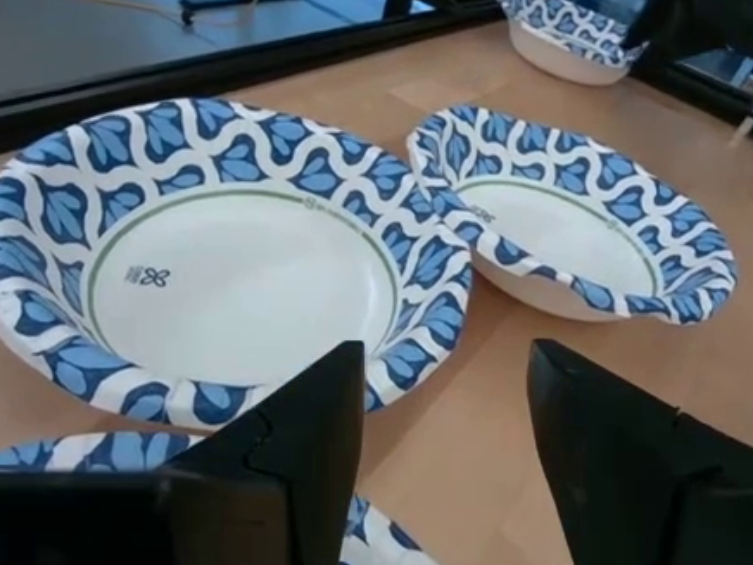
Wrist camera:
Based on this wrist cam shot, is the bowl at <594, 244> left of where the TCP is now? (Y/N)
N

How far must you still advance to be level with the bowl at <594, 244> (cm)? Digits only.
23.2

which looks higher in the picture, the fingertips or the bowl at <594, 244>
the bowl at <594, 244>

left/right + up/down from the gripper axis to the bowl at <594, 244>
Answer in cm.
11.0 right; 4.8 down

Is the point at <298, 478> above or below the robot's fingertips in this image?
below

